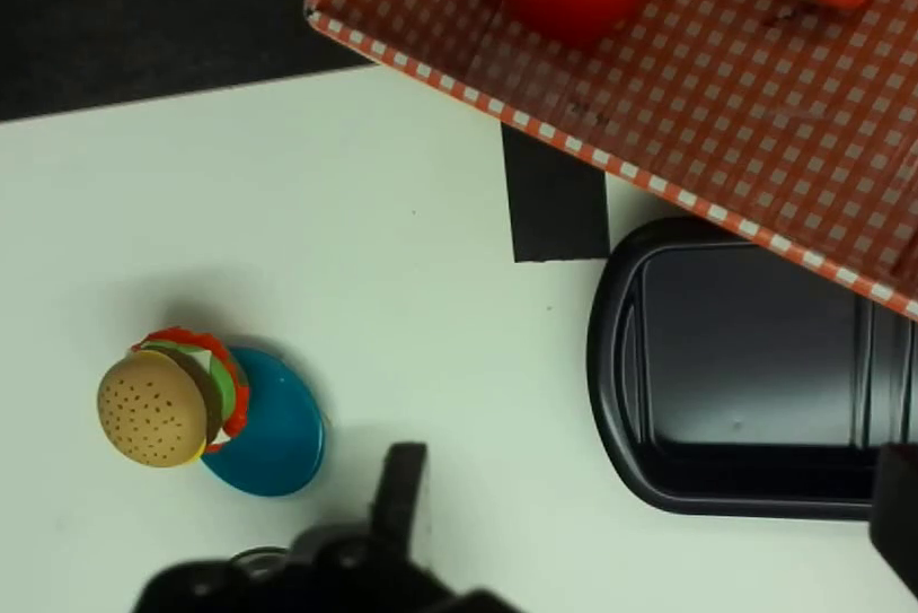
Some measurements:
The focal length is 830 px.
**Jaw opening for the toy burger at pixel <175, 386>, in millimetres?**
About 78 millimetres.

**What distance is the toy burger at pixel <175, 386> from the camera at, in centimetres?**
About 43.9 centimetres.

